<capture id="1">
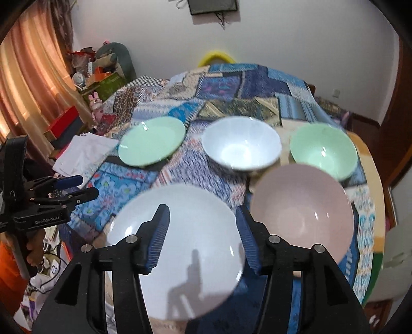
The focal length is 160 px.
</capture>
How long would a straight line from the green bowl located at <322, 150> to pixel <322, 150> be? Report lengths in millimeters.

3 mm

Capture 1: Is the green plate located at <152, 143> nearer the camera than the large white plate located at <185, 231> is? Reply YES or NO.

NO

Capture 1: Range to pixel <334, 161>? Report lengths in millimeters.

243 mm

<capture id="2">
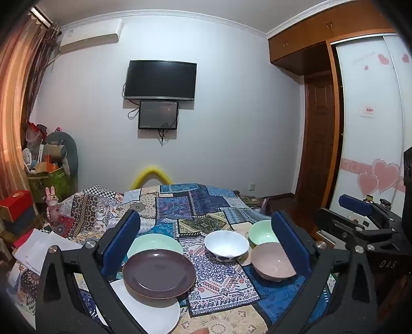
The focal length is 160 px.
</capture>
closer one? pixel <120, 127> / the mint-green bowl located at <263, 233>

the mint-green bowl located at <263, 233>

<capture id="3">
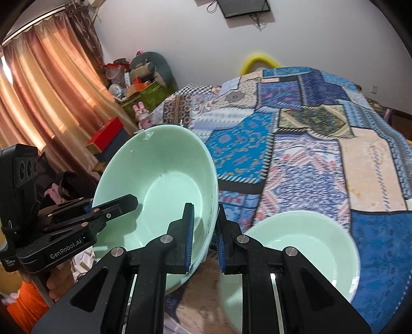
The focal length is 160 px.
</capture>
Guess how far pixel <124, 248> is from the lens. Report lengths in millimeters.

68 mm

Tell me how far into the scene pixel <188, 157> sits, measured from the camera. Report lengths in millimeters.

139 mm

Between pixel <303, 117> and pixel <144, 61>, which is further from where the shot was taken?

pixel <144, 61>

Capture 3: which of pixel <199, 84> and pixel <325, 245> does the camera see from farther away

pixel <199, 84>

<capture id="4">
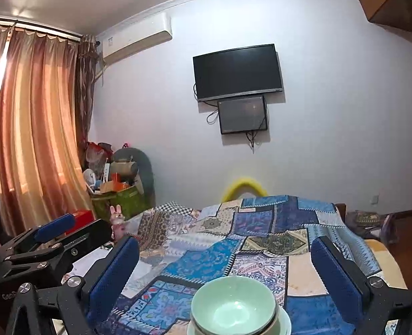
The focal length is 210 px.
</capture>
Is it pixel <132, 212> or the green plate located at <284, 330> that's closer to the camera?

the green plate located at <284, 330>

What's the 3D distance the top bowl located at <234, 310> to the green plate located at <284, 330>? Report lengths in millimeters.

107 mm

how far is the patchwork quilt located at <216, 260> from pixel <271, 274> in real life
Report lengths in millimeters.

195 mm

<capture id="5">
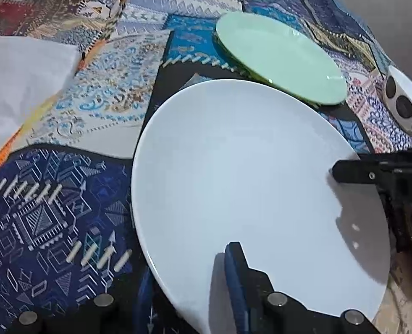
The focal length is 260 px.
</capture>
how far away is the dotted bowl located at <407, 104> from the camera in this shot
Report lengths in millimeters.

264 mm

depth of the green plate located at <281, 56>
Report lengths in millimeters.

302 mm

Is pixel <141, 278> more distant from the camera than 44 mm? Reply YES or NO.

YES

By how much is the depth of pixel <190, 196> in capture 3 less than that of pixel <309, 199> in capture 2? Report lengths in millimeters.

1792 mm

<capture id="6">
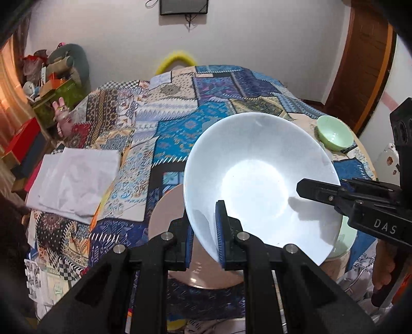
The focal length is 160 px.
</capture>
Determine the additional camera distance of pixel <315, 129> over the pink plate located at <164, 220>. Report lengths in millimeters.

240 mm

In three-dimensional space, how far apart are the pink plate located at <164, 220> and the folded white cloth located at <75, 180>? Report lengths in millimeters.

479 mm

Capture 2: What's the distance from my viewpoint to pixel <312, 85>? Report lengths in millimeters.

1755 mm

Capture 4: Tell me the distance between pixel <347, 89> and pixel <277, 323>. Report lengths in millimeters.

1826 mm

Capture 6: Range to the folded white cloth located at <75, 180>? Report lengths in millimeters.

419 mm

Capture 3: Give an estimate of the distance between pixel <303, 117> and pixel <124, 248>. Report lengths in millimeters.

489 mm

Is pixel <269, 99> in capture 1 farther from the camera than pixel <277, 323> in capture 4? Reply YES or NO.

YES

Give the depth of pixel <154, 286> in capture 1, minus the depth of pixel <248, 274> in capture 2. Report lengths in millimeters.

-192 mm

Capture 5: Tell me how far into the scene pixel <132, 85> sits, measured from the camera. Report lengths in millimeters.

242 mm

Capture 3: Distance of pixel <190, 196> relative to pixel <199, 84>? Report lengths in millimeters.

1666 mm

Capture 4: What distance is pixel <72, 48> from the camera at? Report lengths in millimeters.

1689 mm

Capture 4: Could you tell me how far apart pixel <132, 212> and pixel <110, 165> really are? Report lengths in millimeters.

536 mm

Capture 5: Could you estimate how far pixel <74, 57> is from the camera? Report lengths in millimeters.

382 mm

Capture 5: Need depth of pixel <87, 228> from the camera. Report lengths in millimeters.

132 mm

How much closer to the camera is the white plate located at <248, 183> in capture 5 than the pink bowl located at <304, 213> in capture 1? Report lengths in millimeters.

46 mm

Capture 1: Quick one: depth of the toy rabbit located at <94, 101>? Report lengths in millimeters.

811 mm

